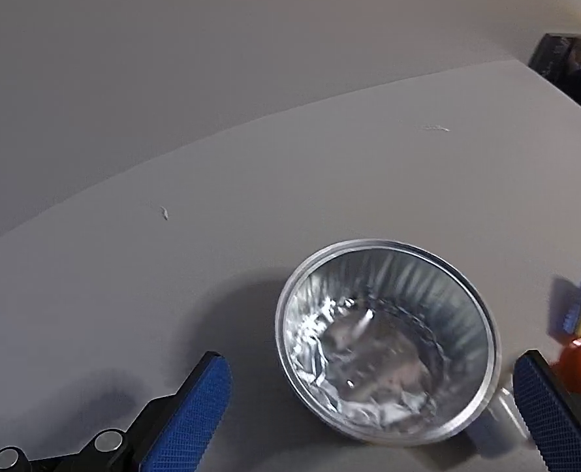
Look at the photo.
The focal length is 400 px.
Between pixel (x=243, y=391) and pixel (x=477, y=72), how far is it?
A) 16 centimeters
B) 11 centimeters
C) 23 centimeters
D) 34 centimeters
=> D
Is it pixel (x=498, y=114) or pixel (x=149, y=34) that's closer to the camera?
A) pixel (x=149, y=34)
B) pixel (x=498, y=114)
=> A
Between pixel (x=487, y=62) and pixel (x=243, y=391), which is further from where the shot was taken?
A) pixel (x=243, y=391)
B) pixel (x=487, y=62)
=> B
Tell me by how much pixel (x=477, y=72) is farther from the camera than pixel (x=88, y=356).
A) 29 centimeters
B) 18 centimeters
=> B
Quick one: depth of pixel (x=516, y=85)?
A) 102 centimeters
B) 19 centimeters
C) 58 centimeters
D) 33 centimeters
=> D
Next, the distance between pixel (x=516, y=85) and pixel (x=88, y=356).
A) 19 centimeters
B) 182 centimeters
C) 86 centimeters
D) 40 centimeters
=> D
